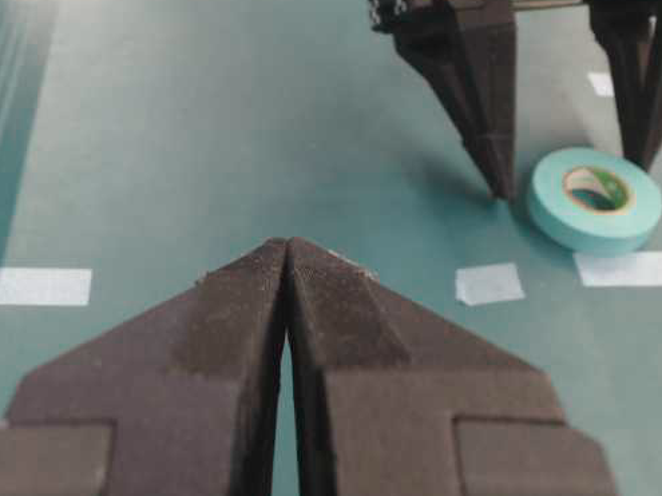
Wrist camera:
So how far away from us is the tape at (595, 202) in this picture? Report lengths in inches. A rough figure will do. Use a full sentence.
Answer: The estimated depth of the tape at (595, 202) from the camera is 14 in.
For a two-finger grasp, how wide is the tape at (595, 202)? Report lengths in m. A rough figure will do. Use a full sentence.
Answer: To fit around the tape at (595, 202), the fingers should spread 0.05 m.
